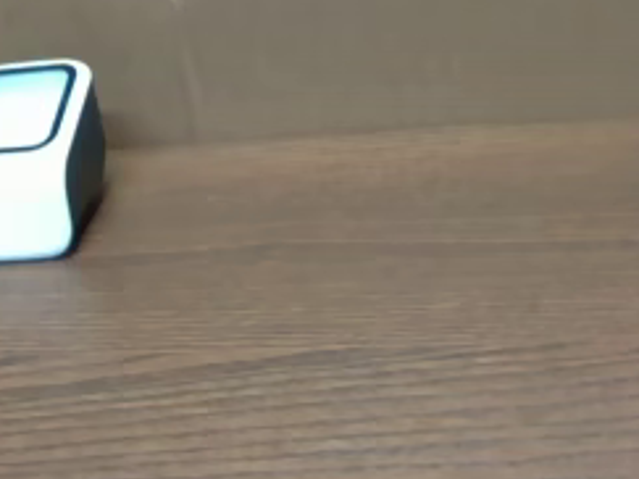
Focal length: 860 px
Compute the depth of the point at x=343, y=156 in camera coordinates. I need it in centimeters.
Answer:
Approximately 59.6 cm.
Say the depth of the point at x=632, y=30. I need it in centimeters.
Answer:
Approximately 57.3 cm.
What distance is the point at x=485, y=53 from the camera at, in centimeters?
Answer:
Approximately 59.0 cm.
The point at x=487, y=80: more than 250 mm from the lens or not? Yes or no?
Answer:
Yes.
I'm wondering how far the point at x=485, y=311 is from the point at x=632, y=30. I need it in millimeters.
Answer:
Approximately 265 mm.
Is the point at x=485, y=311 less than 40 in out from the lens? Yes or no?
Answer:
Yes.
